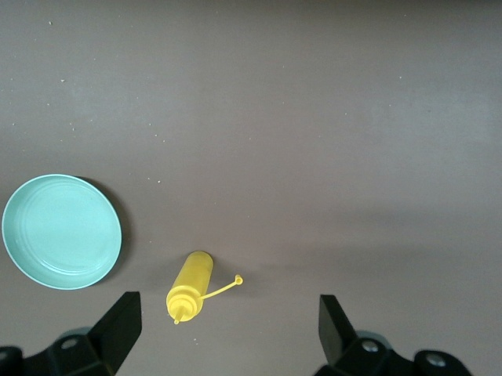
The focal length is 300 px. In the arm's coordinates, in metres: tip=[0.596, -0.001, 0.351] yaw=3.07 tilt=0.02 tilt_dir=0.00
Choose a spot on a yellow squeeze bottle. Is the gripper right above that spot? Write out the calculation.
Yellow squeeze bottle: pixel (185, 298)
Where the gripper would land: (248, 200)
Error right in the picture ≈ -0.076 m
Error up in the picture ≈ -0.100 m
Picture right, in the arm's axes = (cos(yaw), sin(yaw)) = (cos(3.07), sin(3.07)) = (-0.997, 0.072)
Picture up, in the arm's axes = (-sin(yaw), cos(yaw)) = (-0.072, -0.997)
Move = error right × picture right + error up × picture up = -0.076 × (-0.997, 0.072) + (-0.100) × (-0.072, -0.997) = (0.083, 0.094) m
New position = tip + move = (0.596, -0.001) + (0.083, 0.094) = (0.679, 0.093) m
Distance to move = √(0.083² + 0.094²) = 0.125 m
Lined up (within 0.02 m)? 0.125 ≥ 0.02, so no
